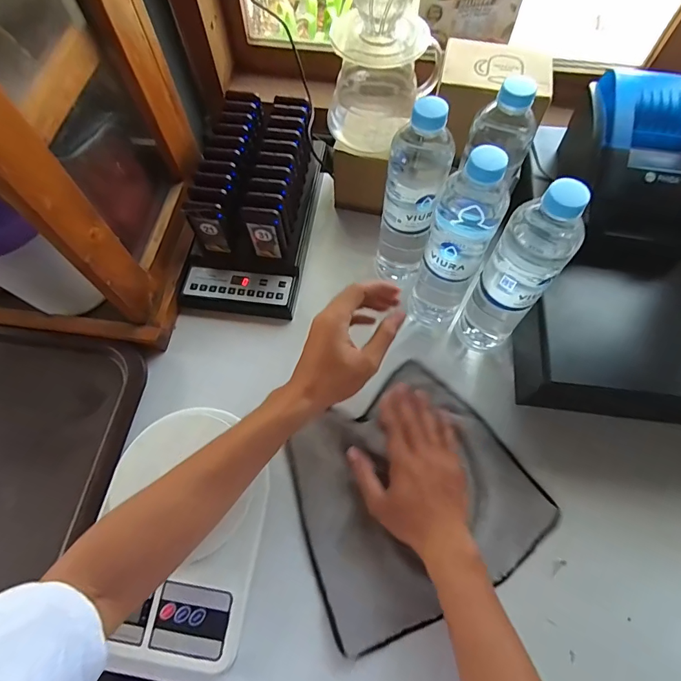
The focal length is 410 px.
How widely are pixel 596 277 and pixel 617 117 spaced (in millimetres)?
167

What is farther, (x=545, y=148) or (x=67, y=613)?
(x=545, y=148)

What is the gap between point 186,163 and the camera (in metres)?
0.546

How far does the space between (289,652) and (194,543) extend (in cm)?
14.4

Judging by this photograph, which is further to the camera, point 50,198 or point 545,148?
point 545,148

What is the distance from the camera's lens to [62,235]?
351 millimetres

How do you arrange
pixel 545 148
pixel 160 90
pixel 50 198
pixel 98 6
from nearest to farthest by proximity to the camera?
pixel 50 198 < pixel 98 6 < pixel 160 90 < pixel 545 148

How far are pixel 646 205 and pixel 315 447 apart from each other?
16.62 inches

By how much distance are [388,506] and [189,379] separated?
0.274m

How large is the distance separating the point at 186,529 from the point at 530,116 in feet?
1.570

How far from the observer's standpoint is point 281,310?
0.523m

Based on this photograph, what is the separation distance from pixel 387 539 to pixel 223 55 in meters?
0.694

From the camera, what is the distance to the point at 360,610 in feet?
1.289

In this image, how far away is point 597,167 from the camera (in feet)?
1.397

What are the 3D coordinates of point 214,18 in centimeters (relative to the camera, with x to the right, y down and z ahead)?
(-17.6, -45.0, 57.4)

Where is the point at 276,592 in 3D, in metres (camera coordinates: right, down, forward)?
(-0.063, 0.245, 0.400)

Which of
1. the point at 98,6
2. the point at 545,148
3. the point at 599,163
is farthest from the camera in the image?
the point at 545,148

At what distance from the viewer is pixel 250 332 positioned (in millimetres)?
519

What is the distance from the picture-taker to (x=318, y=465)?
17.35 inches

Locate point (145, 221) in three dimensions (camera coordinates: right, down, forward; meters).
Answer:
(-0.250, -0.152, 0.525)

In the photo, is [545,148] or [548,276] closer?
[548,276]

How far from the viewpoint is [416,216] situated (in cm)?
43.4

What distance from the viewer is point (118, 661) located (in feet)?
1.204
